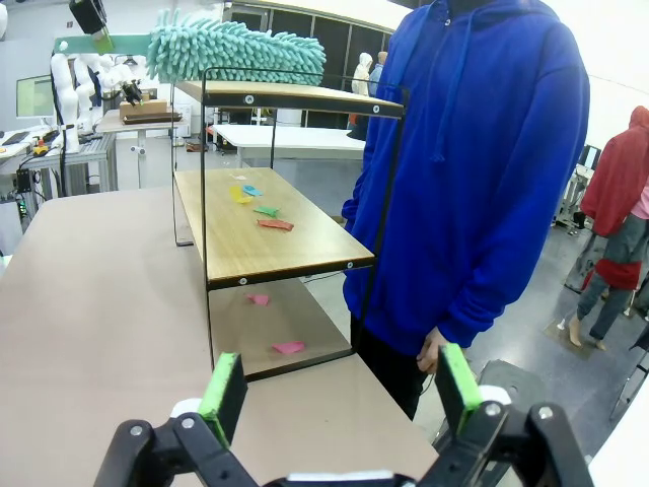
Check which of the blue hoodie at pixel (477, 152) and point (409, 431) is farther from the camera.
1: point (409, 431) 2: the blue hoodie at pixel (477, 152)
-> 2
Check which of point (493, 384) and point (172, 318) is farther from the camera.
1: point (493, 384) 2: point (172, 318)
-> 1
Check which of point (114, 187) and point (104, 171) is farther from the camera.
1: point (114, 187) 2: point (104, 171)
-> 1
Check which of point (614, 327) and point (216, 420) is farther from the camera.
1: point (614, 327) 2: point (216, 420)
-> 1
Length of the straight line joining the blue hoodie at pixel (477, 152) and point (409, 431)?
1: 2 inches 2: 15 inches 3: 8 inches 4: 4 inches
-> 2
